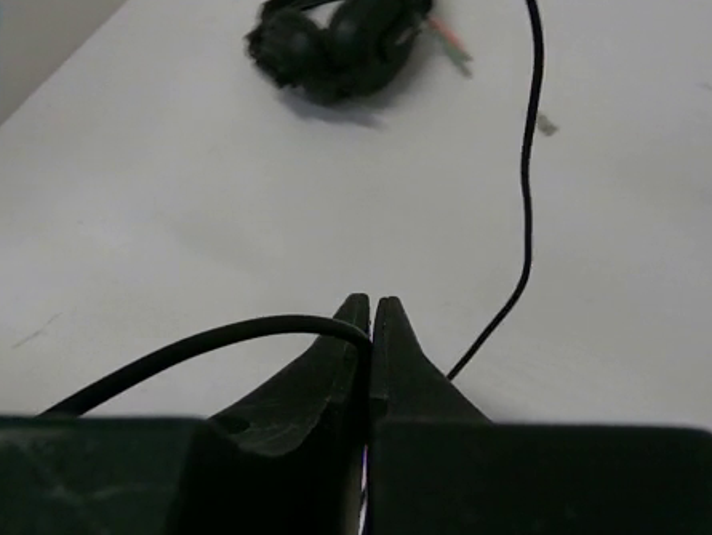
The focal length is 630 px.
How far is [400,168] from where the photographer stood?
46.4 centimetres

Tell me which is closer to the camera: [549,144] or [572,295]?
[572,295]

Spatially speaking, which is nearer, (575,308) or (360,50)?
(575,308)

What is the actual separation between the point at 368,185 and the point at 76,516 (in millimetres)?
442

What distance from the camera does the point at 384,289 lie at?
417 mm

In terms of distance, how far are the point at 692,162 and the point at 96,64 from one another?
0.60 meters

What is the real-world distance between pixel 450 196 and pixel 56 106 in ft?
1.50

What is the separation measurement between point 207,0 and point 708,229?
0.56 metres

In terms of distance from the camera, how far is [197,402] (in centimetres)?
42.3

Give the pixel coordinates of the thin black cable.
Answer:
(527, 172)

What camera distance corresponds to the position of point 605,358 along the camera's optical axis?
345 mm

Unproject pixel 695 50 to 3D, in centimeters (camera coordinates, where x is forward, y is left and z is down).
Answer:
(42.7, -24.5, -15.6)

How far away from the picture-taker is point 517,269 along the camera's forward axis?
391 mm

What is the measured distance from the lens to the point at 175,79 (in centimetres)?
61.8

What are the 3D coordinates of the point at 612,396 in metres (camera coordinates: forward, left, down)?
(0.334, -0.138, 0.069)

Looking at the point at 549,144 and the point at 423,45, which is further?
the point at 423,45

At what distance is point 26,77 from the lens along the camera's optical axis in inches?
27.05

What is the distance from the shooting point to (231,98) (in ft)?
1.88
